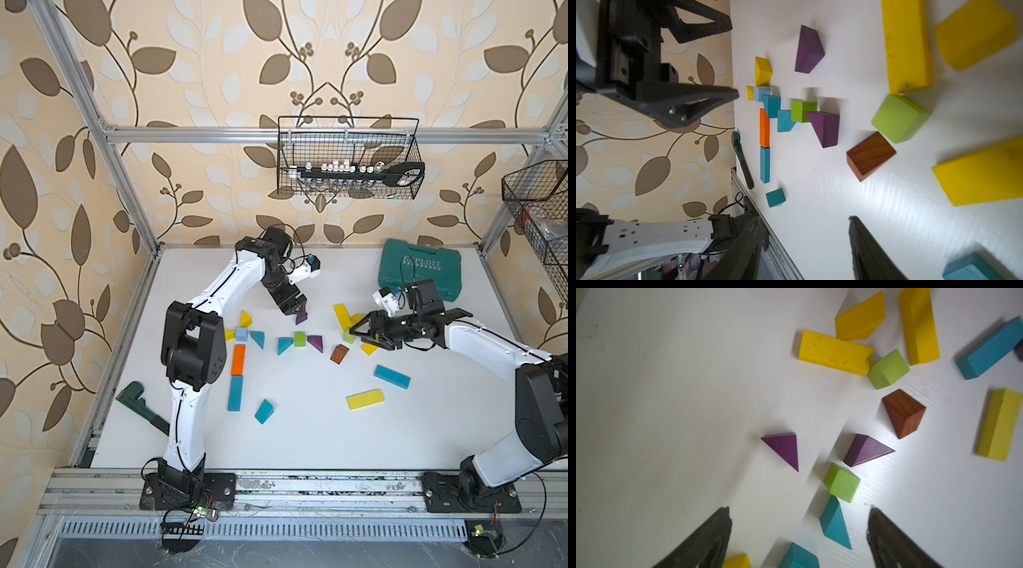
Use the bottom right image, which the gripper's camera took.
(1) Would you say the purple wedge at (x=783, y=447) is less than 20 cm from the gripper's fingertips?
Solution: Yes.
